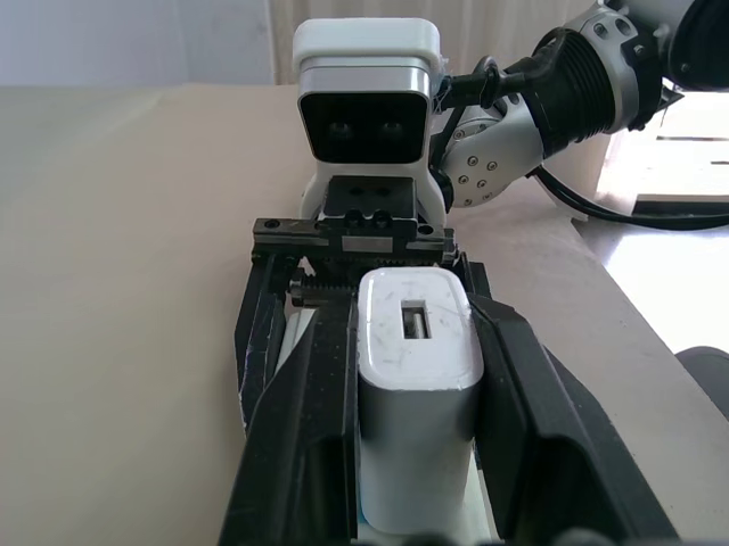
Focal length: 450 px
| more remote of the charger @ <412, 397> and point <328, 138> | Point <328, 138>. |
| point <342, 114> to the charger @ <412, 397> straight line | 10.3 centimeters. |
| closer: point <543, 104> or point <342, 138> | Point <342, 138>. |
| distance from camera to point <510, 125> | 23.4 centimeters. |
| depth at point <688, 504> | 14.4 centimeters. |
